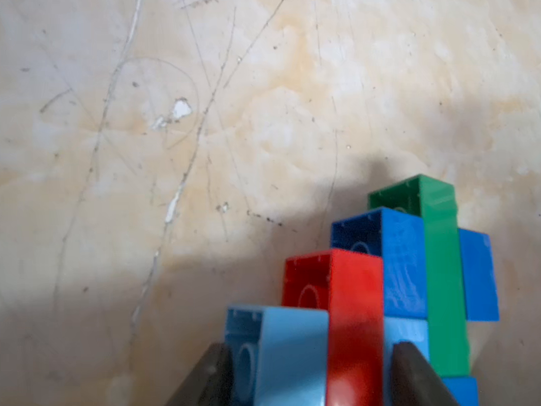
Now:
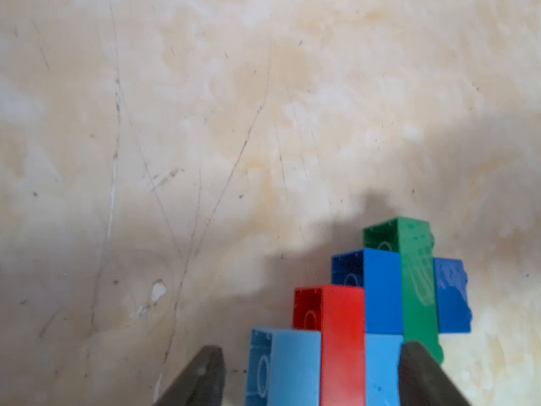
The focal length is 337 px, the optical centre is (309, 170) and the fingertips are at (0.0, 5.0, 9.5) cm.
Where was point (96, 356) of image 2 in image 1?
[104, 153]
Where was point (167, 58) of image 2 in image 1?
out of view
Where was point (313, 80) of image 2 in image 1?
out of view
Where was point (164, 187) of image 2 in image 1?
[195, 9]
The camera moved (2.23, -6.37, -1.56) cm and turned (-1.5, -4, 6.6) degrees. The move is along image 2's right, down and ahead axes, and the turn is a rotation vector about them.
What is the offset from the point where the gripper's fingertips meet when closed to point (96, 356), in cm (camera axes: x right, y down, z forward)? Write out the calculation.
In image 1: (104, 153)
Lens distortion: small
Without the rotation = (104, 153) rotated by (1.5, 4, -6.6) degrees = (134, 166)
Shift in y = 166 − 356 = -190 px
Pixels from centre = 166 − 170 = -4 px
Depth = (focal length × move down − pixels from centre × move ahead) ÷ shift = (337 × (-6.37) − (-4) × (-1.56)) ÷ (-190) = (-2146.69 − 6.24) ÷ (-190) = -2152.93 ÷ (-190) = 11.3 cm
Right of the camera ≈ -7.1 cm
Down from the camera ≈ 5.8 cm
From the fingertips = (right, down, depth) − fingertips = (-7.1, 5.8, 11.3) − (0.0, 5.0, 9.5) = (-7.1, 0.8, 1.8) cm
Would closing now pinch that exact spot? no
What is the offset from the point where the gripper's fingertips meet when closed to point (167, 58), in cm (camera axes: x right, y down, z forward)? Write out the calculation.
In image 1: out of view, so can't triangulate
Depth ≈ 16.5 cm
Right of the camera ≈ -7.0 cm
Down from the camera ≈ -5.2 cm
From the fingertips = (right, down, depth) − fingertips = (-7.0, -5.2, 16.5) − (0.0, 5.0, 9.5) = (-7.0, -10.2, 7.0) cm
Would closing now pinch that exact spot? no
